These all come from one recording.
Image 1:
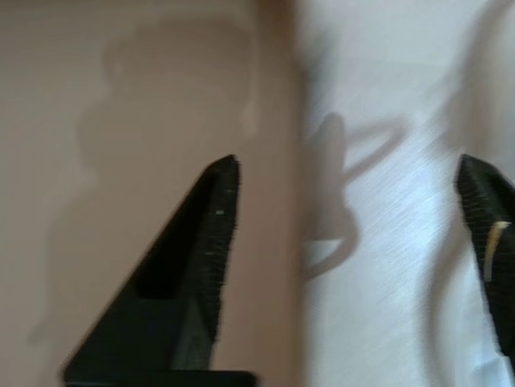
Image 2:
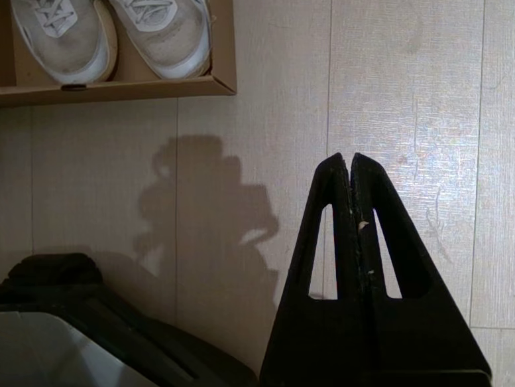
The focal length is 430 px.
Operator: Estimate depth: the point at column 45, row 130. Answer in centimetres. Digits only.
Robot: 62.7
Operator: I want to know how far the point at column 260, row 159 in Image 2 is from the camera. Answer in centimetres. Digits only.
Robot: 58.9
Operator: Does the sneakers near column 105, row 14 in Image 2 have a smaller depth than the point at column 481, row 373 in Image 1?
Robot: no
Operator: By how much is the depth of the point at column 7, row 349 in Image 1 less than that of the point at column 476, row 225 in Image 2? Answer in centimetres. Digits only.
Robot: 27.6
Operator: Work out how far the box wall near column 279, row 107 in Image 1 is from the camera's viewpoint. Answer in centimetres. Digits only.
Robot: 25.2
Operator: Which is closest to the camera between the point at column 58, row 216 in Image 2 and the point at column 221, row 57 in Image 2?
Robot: point at column 221, row 57 in Image 2
